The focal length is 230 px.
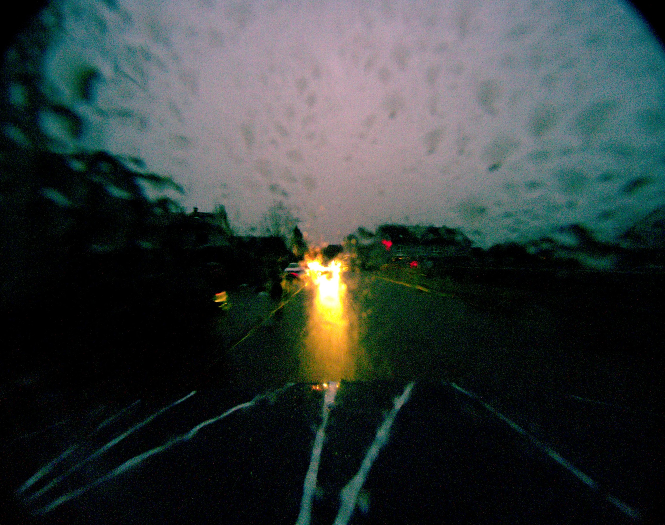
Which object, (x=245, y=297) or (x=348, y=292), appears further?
(x=348, y=292)

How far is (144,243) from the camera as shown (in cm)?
1947

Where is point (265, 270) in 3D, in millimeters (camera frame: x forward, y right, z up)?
(19831, -5786, -414)

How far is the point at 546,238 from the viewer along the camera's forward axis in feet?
67.4

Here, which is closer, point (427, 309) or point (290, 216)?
point (427, 309)

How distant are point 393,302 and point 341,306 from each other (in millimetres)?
2219

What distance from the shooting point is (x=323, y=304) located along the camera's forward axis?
31.5 feet

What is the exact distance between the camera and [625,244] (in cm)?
1469

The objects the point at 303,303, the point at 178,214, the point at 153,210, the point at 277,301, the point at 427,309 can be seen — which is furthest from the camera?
the point at 178,214

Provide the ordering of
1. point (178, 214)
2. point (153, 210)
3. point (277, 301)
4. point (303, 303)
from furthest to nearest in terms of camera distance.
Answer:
point (178, 214) → point (153, 210) → point (277, 301) → point (303, 303)

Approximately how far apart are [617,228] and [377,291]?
16.1 metres

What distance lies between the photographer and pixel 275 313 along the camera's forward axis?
26.6ft

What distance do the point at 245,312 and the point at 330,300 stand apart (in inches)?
150

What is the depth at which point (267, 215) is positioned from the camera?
13238 mm

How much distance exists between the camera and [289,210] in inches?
512

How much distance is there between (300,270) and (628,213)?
22.4 metres

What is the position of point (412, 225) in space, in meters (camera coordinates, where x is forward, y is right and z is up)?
(61.99, 20.95, 10.52)

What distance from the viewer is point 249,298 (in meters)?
11.0

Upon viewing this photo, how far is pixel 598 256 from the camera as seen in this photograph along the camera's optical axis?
78.3 ft

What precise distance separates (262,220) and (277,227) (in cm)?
96

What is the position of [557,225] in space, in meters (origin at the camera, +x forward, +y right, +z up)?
(19.81, 18.96, 3.38)

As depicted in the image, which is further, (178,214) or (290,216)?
(178,214)

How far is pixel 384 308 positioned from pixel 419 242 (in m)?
51.2
